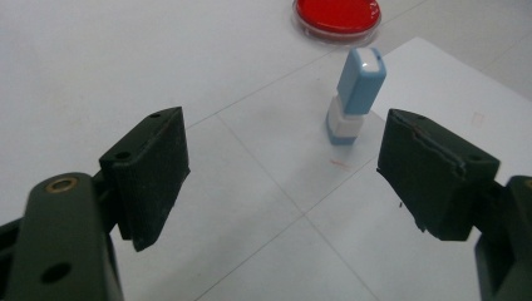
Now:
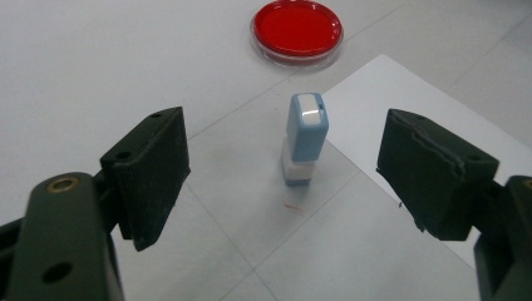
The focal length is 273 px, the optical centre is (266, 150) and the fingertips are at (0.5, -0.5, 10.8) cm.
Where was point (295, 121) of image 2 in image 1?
[353, 72]
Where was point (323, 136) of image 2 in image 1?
[379, 85]
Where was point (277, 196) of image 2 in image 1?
[323, 152]
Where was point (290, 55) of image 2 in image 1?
[331, 32]
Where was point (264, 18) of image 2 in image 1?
out of view
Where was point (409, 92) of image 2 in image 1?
[445, 72]
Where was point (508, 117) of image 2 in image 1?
out of view
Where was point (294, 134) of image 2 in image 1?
[350, 86]
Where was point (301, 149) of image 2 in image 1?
[356, 100]
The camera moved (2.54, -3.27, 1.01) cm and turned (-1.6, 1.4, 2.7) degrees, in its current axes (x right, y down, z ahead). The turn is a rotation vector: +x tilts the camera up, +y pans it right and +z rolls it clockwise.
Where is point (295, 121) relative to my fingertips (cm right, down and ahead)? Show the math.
Match in image 1: (353, 72)
Lens distortion: small
With the camera's turn undone = (353, 72) rotated by (1.6, -1.4, -2.7) degrees = (342, 60)
Shift in y = 60 − 121 = -61 px
Pixels from centre = 60 − 150 = -90 px
Depth = (focal length × move down − pixels from centre × move ahead) ÷ shift = (273 × (-3.27) − (-90) × 1.01) ÷ (-61) = (-892.71 − (-90.9)) ÷ (-61) = -801.81 ÷ (-61) = 13.1 cm
Right of the camera = (x − centre x) × depth ÷ focal length = (295 − 266) × 13.1 ÷ 273 = 1.4 cm
Down from the camera = (y − centre y) × depth ÷ focal length = (121 − 150) × 13.1 ÷ 273 = -1.4 cm
Offset = (right, down, depth) − fingertips = (1.4, -1.4, 13.1) − (0.5, -0.5, 10.8) = (0.9, -0.9, 2.3) cm
Would the fingertips close on that exact spot? no
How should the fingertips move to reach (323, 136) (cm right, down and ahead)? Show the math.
Match in image 1: (379, 85)
Lens distortion: small
With the camera's turn undone = (379, 85) rotated by (1.6, -1.4, -2.7) degrees = (369, 72)
Shift in y = 72 − 136 = -64 px
Pixels from centre = 72 − 150 = -78 px
Depth = (focal length × move down − pixels from centre × move ahead) ÷ shift = (273 × (-3.27) − (-78) × 1.01) ÷ (-64) = (-892.71 − (-78.78)) ÷ (-64) = -813.93 ÷ (-64) = 12.7 cm
Right of the camera = (x − centre x) × depth ÷ focal length = (323 − 266) × 12.7 ÷ 273 = 2.7 cm
Down from the camera = (y − centre y) × depth ÷ focal length = (136 − 150) × 12.7 ÷ 273 = -0.7 cm
Offset = (right, down, depth) − fingertips = (2.7, -0.7, 12.7) − (0.5, -0.5, 10.8) = (2.2, -0.2, 1.9) cm
Would the fingertips close on that exact spot? no
